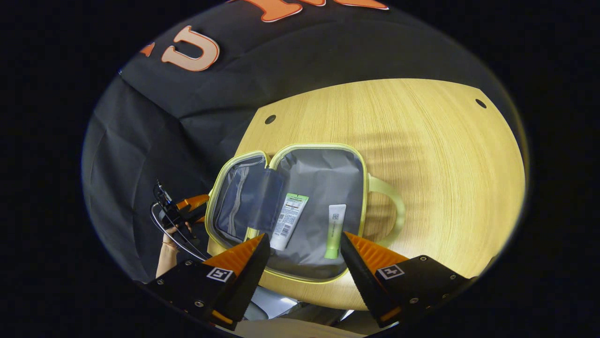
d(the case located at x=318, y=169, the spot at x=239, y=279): 319 mm
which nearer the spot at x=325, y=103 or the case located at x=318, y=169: The case located at x=318, y=169
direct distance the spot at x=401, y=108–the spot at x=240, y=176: 549 mm
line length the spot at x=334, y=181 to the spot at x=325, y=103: 339 mm
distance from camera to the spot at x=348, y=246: 117 mm
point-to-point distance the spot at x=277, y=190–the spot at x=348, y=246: 254 mm
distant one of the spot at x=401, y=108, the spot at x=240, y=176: The spot at x=240, y=176
